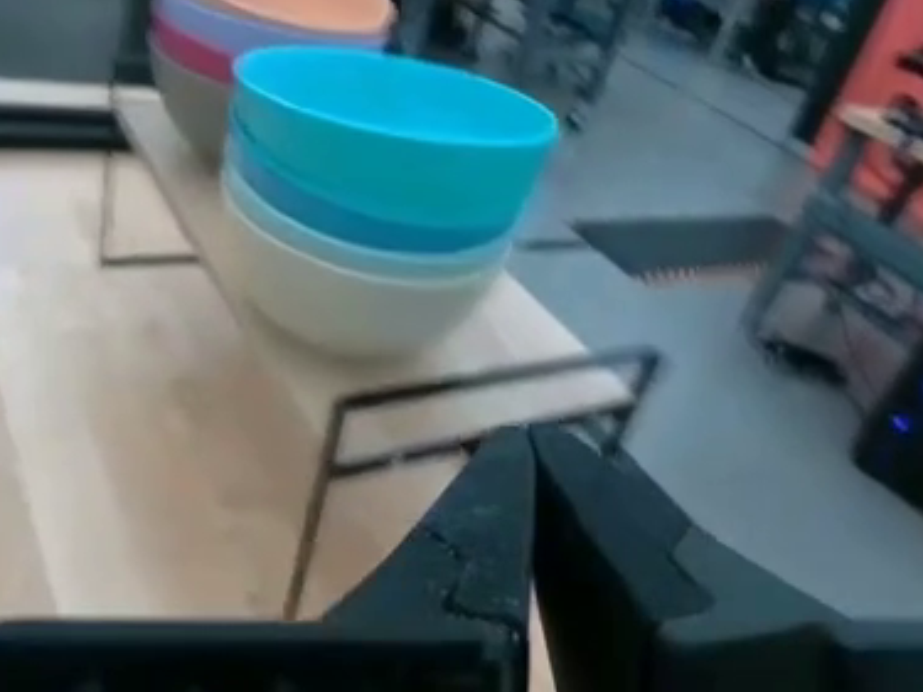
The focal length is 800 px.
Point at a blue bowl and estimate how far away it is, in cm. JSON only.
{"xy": [409, 139], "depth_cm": 30.4}
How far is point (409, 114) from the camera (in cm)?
42.4
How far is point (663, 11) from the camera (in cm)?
602.0
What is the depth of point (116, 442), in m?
0.523
